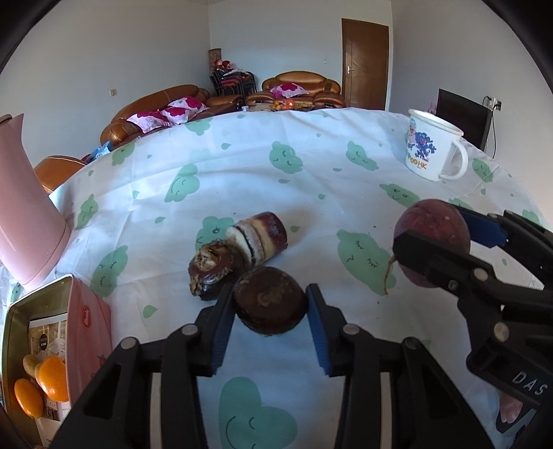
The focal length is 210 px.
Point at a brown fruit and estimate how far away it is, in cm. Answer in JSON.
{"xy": [269, 299], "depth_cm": 10.1}
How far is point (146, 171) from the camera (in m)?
0.258
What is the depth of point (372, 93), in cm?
301.2
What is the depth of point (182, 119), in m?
2.025
